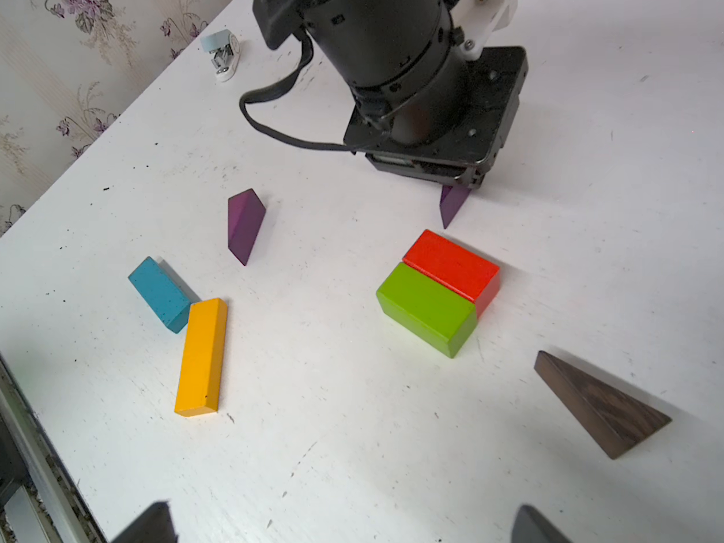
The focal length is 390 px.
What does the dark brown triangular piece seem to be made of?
It seems to be made of wood, with a visible grain.
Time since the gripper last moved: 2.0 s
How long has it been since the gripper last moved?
It has been 2.0 s since the gripper last moved.
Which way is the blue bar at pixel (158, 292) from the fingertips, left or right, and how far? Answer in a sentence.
My estimate is 16.5 centimeters to the left.
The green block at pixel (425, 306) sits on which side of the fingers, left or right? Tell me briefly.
Right, as far as I can tell.
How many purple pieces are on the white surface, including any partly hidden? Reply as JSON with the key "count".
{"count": 2}
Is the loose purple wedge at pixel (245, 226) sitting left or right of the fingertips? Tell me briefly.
The loose purple wedge at pixel (245, 226)? left.
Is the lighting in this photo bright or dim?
The lighting is bright, and the objects are easy to see.
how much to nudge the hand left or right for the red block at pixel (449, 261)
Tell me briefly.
7.8 centimeters to the right or so.
